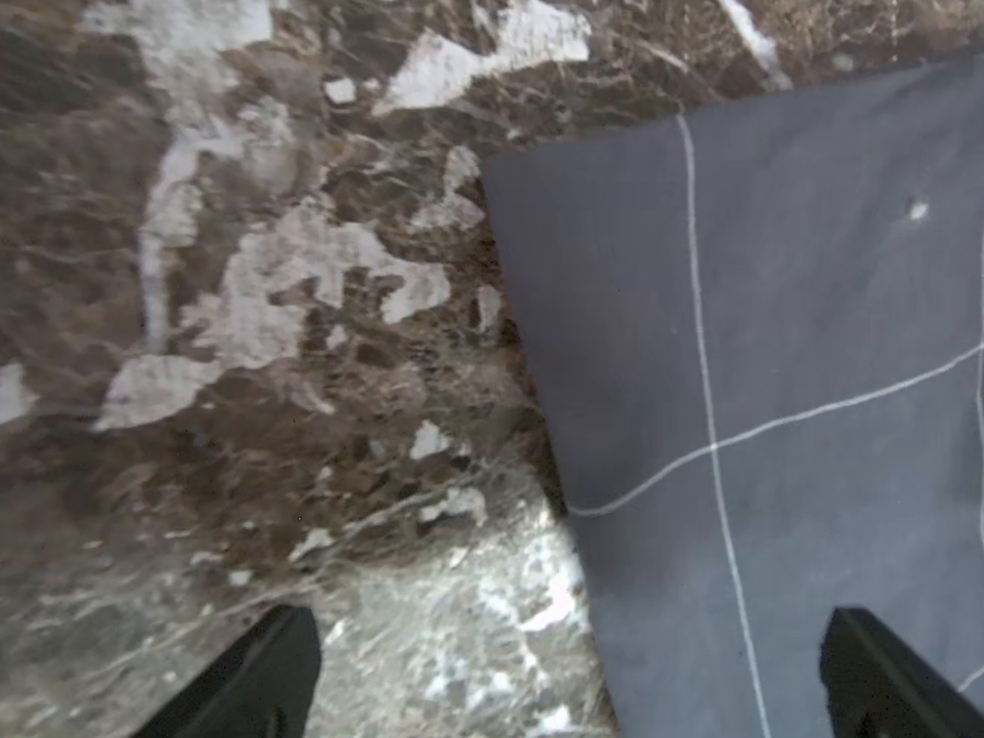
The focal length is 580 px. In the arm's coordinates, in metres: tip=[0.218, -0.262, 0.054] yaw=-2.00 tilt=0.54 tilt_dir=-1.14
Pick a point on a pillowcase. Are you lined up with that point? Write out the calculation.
Pillowcase: pixel (835, 378)
Spot straight below the gripper: (506, 531)
Gap right in the picture ≈ 0.078 m
Gap up in the picture ≈ 0.032 m
Picture right, in the arm's axes = (cos(yaw), sin(yaw)) = (cos(-2.00), sin(-2.00)) = (-0.416, -0.909)
Picture up, in the arm's axes = (-sin(yaw), cos(yaw)) = (0.909, -0.416)
Move = gap right · picture right + gap up · picture up = 0.078 · (-0.416, -0.909) + 0.032 · (0.909, -0.416) = (-0.003, -0.084) m
Target = tip + move = (0.218, -0.262) + (-0.003, -0.084) = (0.215, -0.346) m
Length of the move = √((-0.003)² + (-0.084)²) = 0.084 m
Lined up (within 0.02 m)? 0.084 ≥ 0.02, so no
